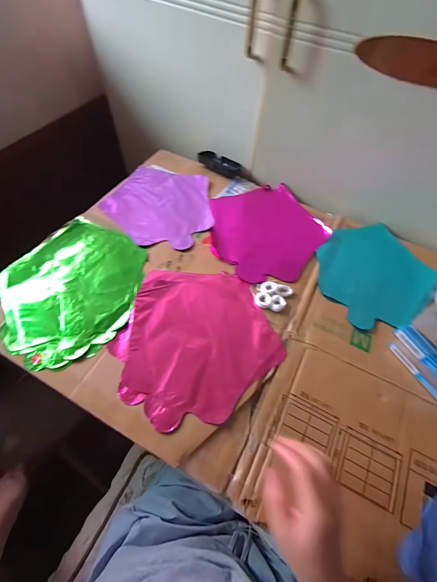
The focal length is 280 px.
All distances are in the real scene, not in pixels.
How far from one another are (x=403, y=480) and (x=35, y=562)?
0.849 meters

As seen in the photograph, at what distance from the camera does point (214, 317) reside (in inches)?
18.66

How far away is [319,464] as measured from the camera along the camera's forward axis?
11.02 inches

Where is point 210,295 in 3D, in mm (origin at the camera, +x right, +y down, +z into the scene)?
(-14, 8, 496)

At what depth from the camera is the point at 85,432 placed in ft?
2.646

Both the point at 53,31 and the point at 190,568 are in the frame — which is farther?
the point at 53,31

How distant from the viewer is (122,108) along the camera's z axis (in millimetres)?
808

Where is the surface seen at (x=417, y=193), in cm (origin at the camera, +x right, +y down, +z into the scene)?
(39.2, -19.2, 55.9)

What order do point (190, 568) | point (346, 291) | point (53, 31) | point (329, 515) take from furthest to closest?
point (53, 31), point (346, 291), point (190, 568), point (329, 515)

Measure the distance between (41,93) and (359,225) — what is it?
1125mm

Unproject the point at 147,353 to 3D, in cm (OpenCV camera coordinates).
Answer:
(-11.0, 9.7, 43.9)

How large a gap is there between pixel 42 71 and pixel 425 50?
1095 millimetres

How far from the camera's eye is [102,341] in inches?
17.44

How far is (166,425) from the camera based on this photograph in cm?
38.9

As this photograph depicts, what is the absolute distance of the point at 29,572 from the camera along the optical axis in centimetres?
66.9

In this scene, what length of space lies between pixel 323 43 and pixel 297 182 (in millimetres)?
256

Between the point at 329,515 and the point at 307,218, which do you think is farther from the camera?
the point at 307,218

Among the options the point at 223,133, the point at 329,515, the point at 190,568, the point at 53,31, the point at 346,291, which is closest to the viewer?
the point at 329,515

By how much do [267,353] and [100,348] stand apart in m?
0.263

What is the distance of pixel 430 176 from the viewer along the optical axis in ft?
1.749

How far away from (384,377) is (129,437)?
1.286ft

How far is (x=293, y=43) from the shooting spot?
1.479 feet

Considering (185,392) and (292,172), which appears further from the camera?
(292,172)
